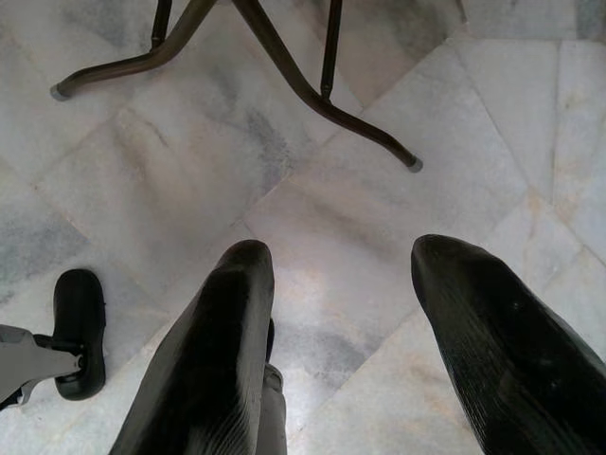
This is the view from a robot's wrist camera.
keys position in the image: Keys not found.
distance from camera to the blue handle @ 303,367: No blue handle in this image.
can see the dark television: No.
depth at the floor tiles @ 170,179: 0.658 meters.
